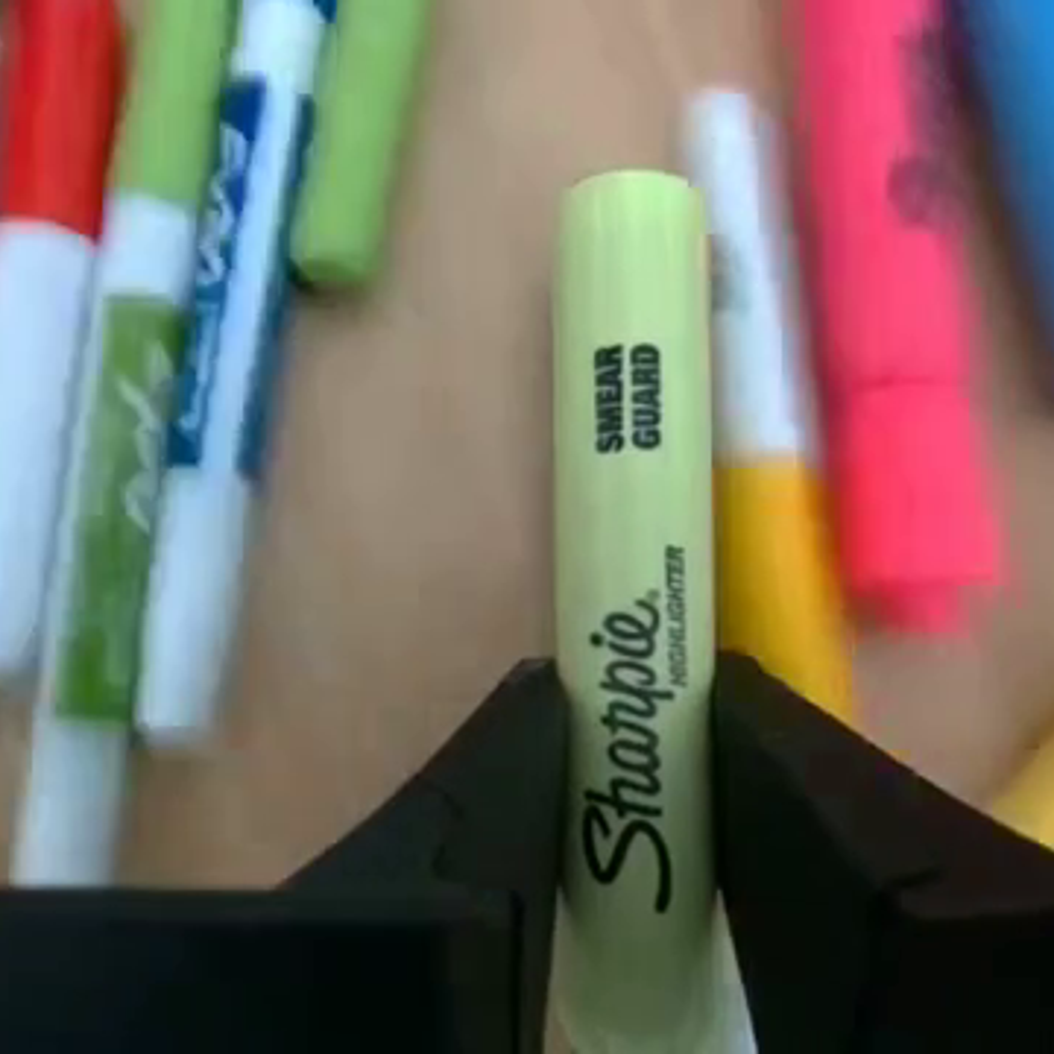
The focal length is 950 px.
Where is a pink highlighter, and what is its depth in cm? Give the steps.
Pixel: (917, 525)
Opposite edges: (816, 322), (964, 306)
Span in the image = sqrt((964 - 816)^2 + (322 - 306)^2) = 149 px
True span: about 1.8 cm
Depth = focal length * true span / span in the image = 950 * 1.8 / 149 = 11.5 cm
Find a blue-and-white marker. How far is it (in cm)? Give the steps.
Pixel: (235, 346)
Opposite edges: (190, 363), (277, 376)
Span in the image = sqrt((277 - 190)^2 + (376 - 363)^2) = 88 px
True span: about 1.0 cm
Depth = focal length * true span / span in the image = 950 * 1.0 / 88 = 10.8 cm
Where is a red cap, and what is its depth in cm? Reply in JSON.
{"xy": [60, 103], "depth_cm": 11.4}
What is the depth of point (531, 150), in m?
0.126
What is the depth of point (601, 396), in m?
0.099
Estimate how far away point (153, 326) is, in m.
0.112
